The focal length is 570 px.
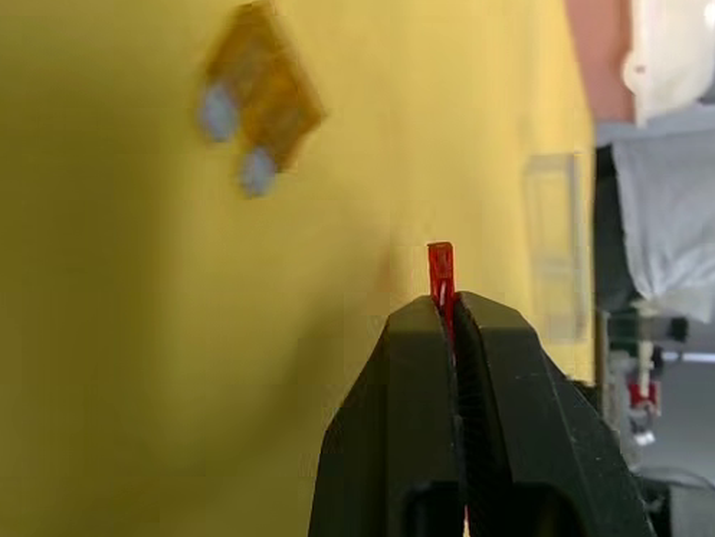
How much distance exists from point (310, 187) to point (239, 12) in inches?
1.02

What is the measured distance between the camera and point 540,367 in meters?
0.069

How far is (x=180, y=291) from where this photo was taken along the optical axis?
0.211 ft

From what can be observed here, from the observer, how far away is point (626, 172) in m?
0.921

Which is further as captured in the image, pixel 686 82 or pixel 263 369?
pixel 686 82

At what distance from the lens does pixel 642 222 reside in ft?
3.000

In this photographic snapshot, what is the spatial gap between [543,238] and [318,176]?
19.9cm

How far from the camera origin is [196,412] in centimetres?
6.5

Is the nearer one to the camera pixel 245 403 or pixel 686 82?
pixel 245 403

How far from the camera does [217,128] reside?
0.070 meters

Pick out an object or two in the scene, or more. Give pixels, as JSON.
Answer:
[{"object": "clear cover", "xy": [554, 233]}]

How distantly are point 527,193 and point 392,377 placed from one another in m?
0.204

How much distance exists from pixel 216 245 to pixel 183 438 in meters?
0.023

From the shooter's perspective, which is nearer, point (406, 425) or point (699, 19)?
point (406, 425)

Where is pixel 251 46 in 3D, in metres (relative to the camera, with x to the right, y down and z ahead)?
(-0.014, -0.029, 0.074)

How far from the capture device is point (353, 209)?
9.9cm

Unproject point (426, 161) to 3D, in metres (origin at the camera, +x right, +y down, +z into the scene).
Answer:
(0.016, -0.026, 0.135)

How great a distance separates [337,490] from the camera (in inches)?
2.41
